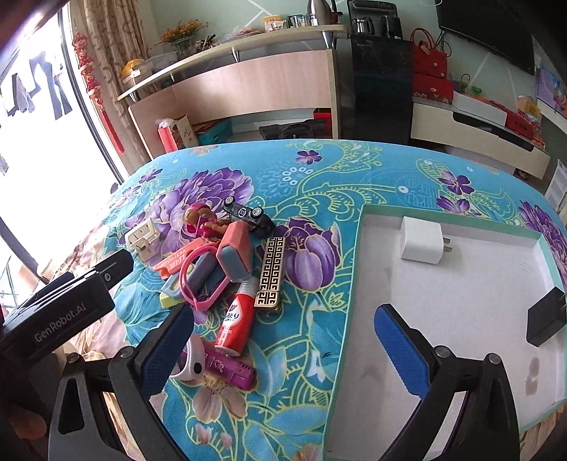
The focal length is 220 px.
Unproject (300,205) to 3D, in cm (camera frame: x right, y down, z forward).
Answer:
(2.2, -4.8, 26.9)

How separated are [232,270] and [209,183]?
0.224 m

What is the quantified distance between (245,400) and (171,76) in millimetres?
1956

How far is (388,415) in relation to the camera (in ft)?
0.352

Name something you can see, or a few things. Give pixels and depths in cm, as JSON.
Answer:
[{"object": "white charger", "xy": [422, 245], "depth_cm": 17.2}]

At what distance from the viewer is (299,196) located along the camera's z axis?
0.278 metres

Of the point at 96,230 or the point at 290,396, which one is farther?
the point at 96,230

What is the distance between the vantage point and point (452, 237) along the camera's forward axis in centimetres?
19.4

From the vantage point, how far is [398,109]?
34.72 inches

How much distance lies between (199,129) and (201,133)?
76mm

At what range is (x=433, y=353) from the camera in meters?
0.061

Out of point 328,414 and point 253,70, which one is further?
point 253,70

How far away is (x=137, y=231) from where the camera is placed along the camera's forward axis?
0.256m

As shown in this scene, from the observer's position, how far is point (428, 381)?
0.051 metres

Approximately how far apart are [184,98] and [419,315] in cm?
182.8

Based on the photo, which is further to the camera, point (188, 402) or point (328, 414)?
point (188, 402)

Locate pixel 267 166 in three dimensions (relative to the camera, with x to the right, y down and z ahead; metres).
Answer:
(-0.024, -0.125, 0.336)

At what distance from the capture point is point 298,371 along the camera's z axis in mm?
147
